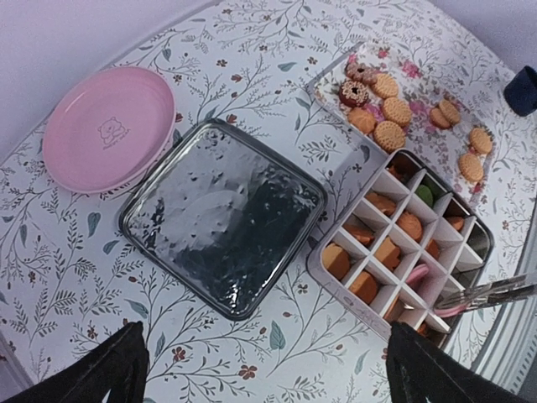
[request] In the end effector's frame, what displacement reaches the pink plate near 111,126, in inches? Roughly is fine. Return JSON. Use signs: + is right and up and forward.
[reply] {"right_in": -8, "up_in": 1, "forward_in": 11}
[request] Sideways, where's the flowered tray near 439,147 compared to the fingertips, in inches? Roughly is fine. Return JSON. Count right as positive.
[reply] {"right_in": 10}
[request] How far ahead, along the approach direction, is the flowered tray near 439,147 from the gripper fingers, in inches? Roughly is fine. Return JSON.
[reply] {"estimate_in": 12}
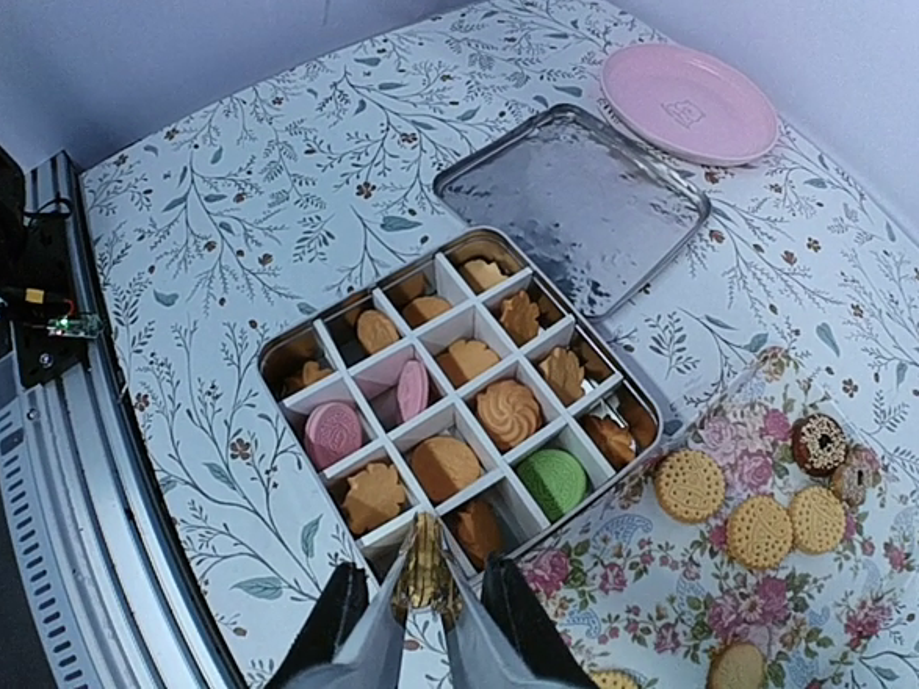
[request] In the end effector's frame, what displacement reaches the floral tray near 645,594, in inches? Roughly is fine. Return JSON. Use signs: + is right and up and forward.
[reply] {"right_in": 5, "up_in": -7, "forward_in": 4}
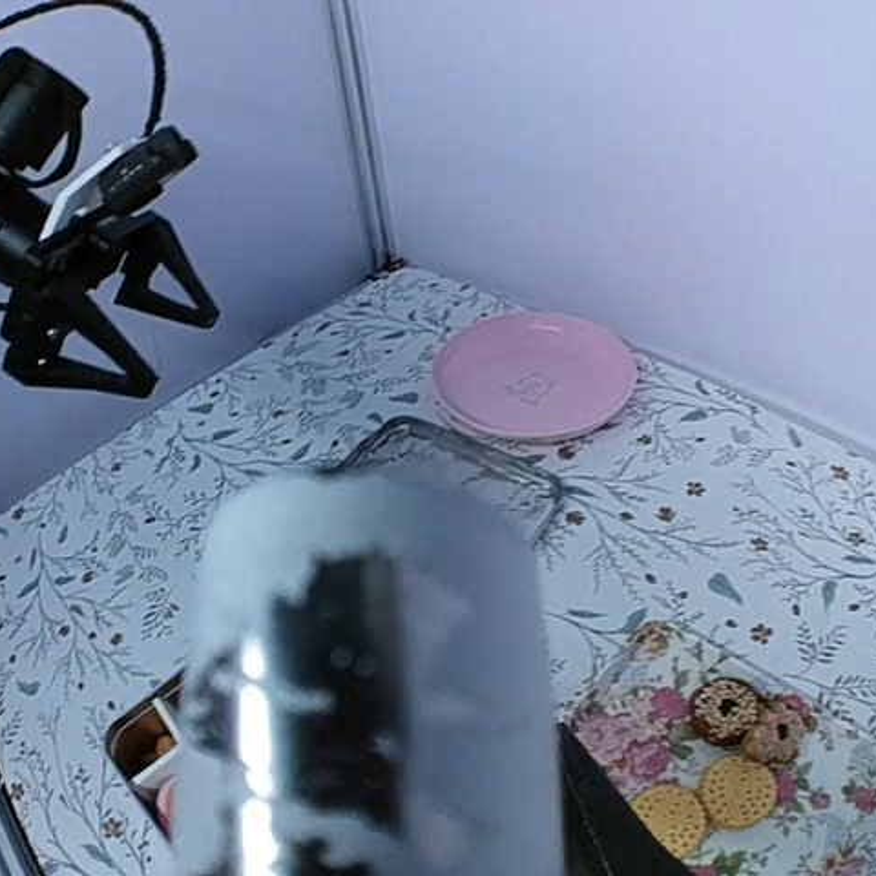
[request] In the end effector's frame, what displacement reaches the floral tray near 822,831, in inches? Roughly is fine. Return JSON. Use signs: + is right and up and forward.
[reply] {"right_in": 9, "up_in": -9, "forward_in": 3}
